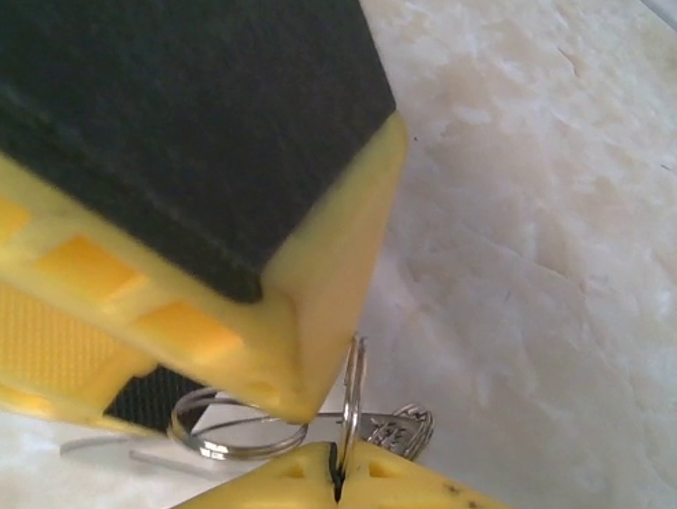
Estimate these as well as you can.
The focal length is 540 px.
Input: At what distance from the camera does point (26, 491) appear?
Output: Its depth is about 20.5 cm.
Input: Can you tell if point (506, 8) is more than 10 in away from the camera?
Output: Yes
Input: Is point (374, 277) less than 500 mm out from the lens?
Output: Yes
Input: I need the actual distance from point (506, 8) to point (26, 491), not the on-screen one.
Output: Best guess: 41.7 cm.
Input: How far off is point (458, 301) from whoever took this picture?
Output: Depth: 28.2 cm.
